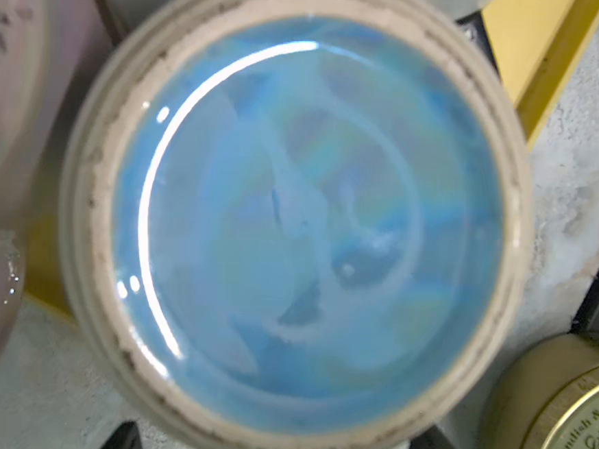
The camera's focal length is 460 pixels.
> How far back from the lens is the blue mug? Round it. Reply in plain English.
The blue mug sits about 8 cm away.
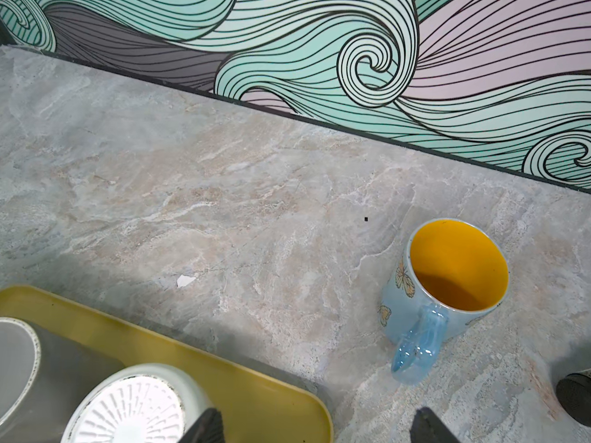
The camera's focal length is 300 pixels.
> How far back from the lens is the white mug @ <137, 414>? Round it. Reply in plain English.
The white mug @ <137, 414> sits about 20 cm away.
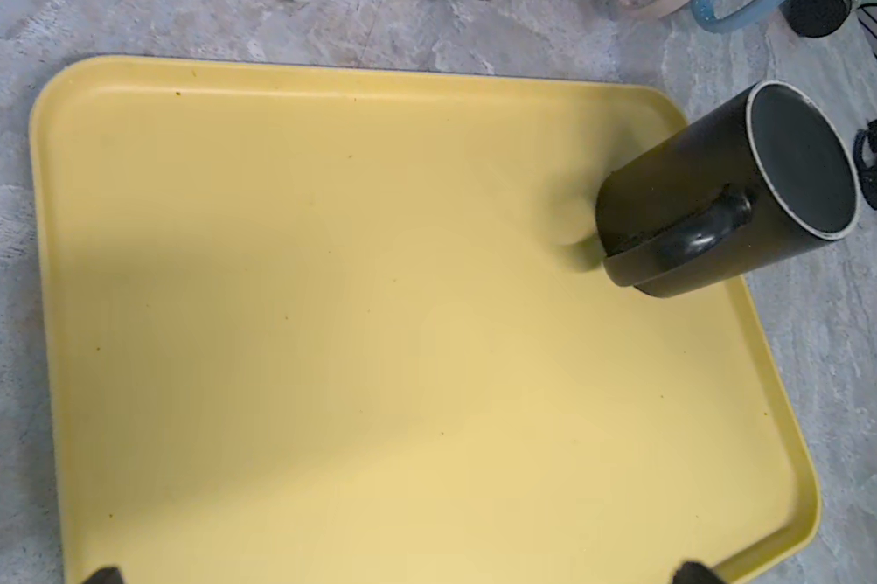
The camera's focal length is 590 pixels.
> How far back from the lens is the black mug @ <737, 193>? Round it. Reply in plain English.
The black mug @ <737, 193> sits about 27 cm away.
